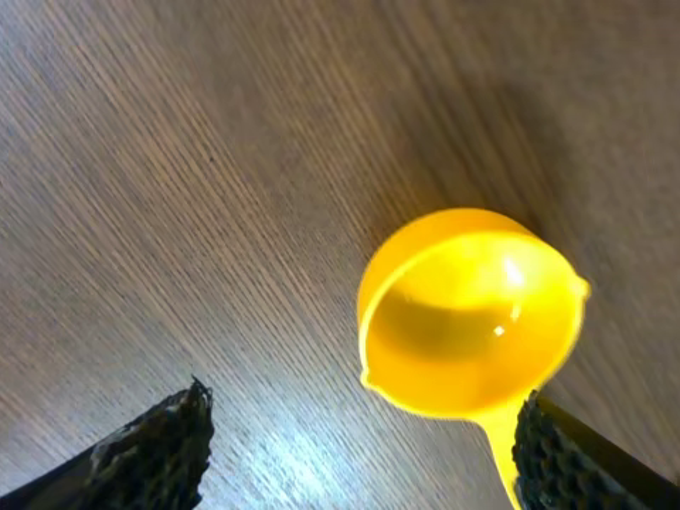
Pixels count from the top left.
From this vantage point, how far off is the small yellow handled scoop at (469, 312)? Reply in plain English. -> It's roughly 6.2 inches from the lens.
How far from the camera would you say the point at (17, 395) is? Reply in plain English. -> About 6.7 inches from the camera.
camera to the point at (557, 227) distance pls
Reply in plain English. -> I'd estimate 6.0 inches.
